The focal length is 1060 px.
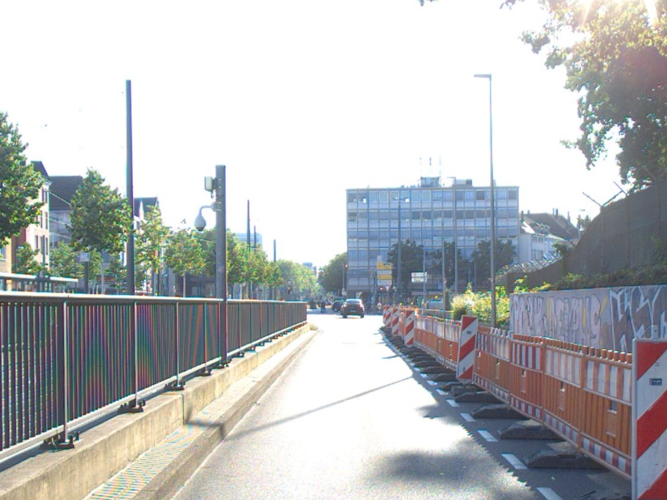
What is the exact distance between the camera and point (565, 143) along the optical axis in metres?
51.6

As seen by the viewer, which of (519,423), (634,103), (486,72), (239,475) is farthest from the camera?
(634,103)

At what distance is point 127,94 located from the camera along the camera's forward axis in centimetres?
4298

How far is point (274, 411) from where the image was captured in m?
14.4

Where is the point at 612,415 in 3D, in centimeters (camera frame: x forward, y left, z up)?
(919, -246, -139)

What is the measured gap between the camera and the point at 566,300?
77.7ft

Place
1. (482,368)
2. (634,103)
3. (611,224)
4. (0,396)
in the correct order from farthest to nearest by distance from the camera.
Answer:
(634,103) → (611,224) → (482,368) → (0,396)

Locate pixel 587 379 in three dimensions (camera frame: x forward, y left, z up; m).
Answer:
(10.11, -2.46, -1.19)

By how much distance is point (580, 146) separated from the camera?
166 feet

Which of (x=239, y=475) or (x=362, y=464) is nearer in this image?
(x=239, y=475)

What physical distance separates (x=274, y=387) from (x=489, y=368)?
3.89 m

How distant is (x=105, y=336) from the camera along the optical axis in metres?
8.57

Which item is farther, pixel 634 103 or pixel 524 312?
pixel 634 103

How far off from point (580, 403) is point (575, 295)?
1273cm

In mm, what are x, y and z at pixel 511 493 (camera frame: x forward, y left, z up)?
(8387, -1429, -1869)

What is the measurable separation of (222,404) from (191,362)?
77 centimetres

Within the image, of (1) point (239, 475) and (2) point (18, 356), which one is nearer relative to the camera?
(2) point (18, 356)

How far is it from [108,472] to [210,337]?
7498 mm

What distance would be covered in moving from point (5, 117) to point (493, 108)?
53.6 feet

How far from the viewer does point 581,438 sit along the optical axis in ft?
33.7

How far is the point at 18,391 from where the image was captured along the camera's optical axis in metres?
6.23

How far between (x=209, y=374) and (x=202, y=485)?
19.4 ft

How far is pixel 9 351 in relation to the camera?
19.9 feet
